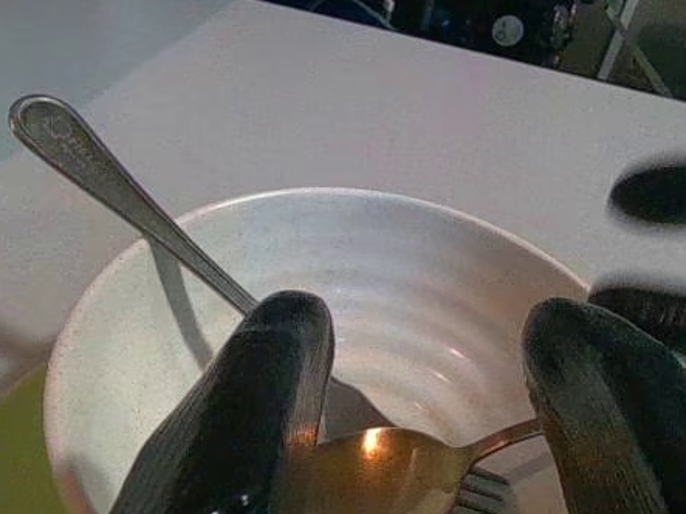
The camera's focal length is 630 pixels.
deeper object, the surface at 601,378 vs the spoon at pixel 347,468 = the spoon at pixel 347,468
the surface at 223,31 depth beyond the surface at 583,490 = 18.9 inches
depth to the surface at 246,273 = 8.6 inches
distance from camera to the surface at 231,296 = 7.5 inches
